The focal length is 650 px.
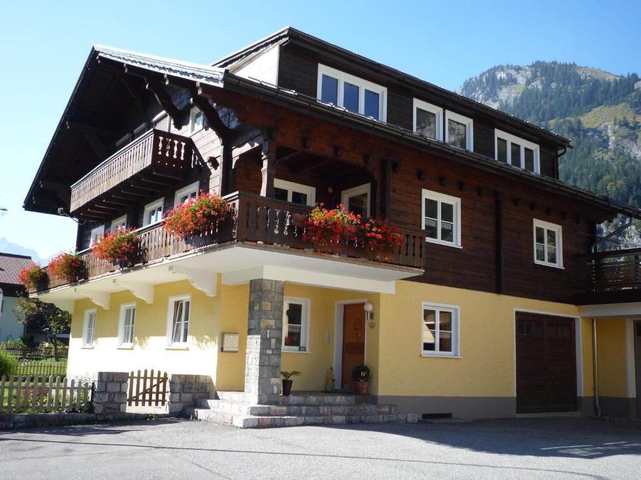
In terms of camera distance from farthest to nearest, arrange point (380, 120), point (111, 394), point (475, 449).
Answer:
point (380, 120) > point (111, 394) > point (475, 449)

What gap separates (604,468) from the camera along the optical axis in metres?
9.57

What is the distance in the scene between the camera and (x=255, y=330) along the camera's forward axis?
13.5m

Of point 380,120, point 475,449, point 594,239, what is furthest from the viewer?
point 594,239

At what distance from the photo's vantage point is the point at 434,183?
17.0 metres

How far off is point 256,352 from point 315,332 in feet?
10.5

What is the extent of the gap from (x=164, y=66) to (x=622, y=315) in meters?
14.5

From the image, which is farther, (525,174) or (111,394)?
(525,174)

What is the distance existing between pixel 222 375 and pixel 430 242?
6.15 m

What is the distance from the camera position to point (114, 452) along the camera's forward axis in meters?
9.40

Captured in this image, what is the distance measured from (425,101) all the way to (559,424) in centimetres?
939

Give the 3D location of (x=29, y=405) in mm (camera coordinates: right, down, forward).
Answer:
(-5638, 3204, 12602)

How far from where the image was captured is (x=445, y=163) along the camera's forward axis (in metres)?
17.1

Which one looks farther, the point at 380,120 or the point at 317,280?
the point at 380,120

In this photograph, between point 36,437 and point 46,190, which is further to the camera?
point 46,190

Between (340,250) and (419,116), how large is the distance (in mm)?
6693

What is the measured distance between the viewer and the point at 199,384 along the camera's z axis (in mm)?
14484

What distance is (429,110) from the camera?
1867 cm

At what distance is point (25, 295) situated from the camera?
4097 centimetres

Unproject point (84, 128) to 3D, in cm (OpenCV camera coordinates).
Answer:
(-819, -387, 2258)

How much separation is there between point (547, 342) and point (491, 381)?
109 inches

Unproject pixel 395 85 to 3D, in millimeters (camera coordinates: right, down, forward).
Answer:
(2053, -4252, 17875)

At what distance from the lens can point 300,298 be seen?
16.2m
